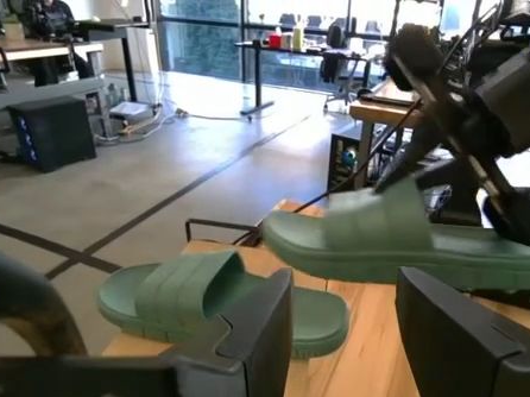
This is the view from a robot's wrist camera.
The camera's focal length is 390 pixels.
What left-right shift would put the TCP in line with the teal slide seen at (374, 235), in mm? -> Right: 35 mm
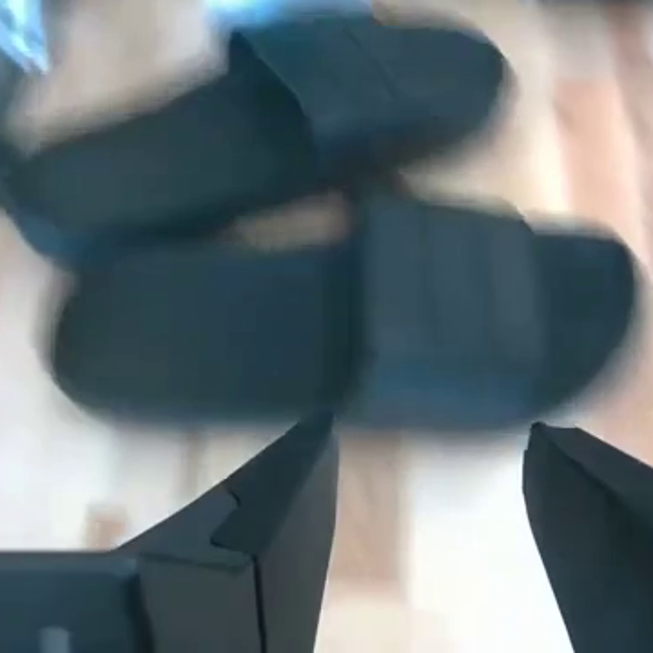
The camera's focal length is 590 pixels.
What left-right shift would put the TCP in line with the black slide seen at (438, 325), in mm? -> Right: 13 mm
